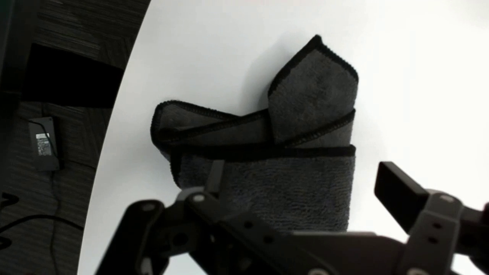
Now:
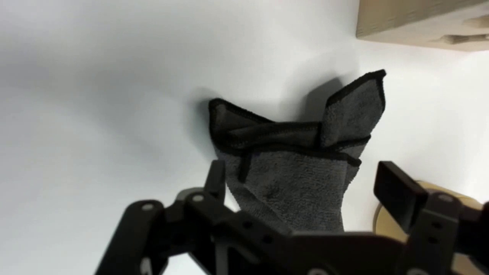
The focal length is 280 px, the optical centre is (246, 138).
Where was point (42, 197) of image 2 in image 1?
hidden
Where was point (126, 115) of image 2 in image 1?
hidden
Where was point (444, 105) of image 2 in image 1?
out of view
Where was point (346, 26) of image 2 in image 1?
out of view
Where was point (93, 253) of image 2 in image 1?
out of view
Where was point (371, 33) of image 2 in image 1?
out of view
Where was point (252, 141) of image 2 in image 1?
moved
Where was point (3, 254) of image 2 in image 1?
out of view
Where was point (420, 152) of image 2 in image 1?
out of view
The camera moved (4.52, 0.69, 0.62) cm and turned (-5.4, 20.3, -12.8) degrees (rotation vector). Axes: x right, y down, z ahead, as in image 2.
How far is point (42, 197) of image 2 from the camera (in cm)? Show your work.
Same point in image 1: hidden, so can't triangulate
Depth: about 21.7 cm
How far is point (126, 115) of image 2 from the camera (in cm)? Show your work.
Same point in image 1: hidden, so can't triangulate
Depth: about 22.0 cm
